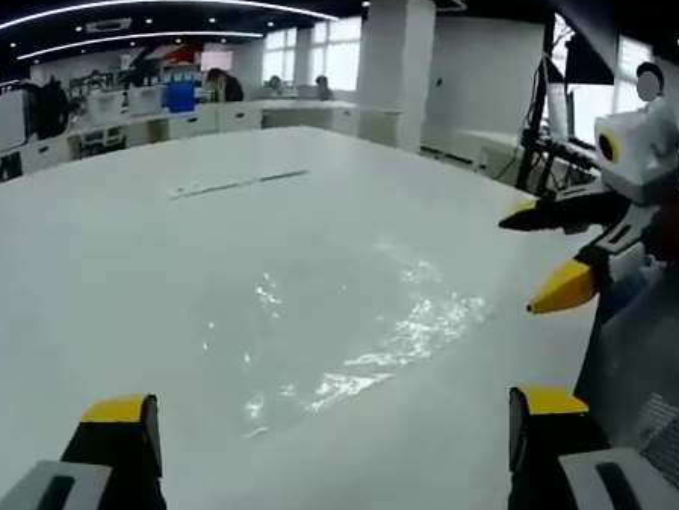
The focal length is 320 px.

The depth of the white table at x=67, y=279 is 27.0 centimeters.
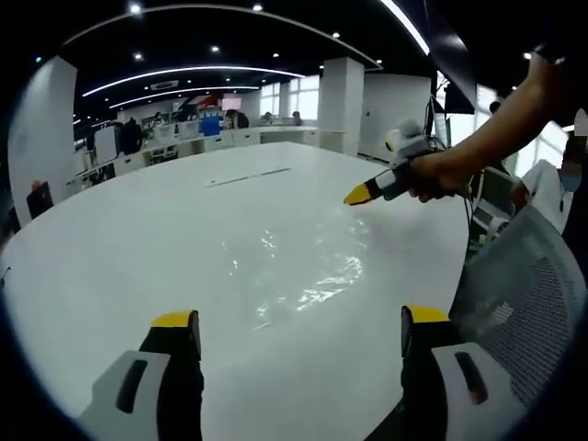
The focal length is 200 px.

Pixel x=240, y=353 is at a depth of 14.9 centimeters.
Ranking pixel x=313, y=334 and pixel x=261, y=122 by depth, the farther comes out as pixel x=261, y=122.
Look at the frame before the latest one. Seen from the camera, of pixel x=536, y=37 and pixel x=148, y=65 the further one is pixel x=148, y=65.
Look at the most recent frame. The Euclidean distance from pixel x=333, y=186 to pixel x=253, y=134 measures 251.8 centimeters.
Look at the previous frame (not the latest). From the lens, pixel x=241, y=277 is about 31.9 centimeters away.
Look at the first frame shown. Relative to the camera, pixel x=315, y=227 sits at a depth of 43.6 centimeters.
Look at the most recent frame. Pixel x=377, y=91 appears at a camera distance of 397.5 centimeters.
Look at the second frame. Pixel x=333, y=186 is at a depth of 54.8 centimeters.
